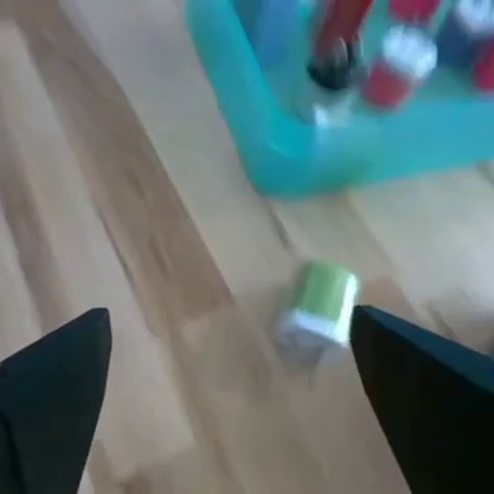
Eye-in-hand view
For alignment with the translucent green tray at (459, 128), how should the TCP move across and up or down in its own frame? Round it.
Right: 13 centimetres, then up: 3 centimetres
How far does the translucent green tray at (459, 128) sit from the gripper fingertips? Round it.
Around 20 centimetres
